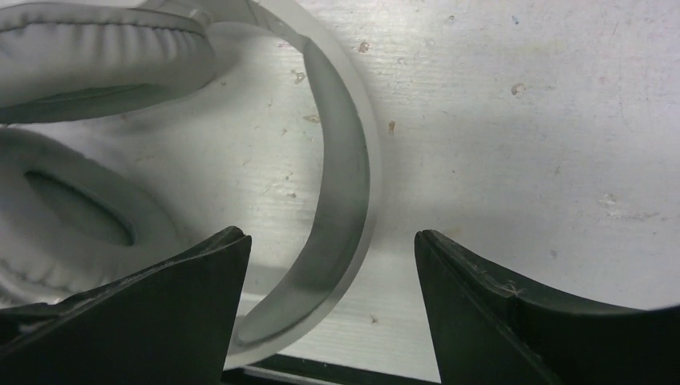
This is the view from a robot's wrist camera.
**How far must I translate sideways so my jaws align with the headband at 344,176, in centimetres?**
right by 0.6 centimeters

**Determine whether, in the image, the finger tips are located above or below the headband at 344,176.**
below

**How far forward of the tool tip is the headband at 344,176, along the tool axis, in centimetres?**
2.5 centimeters

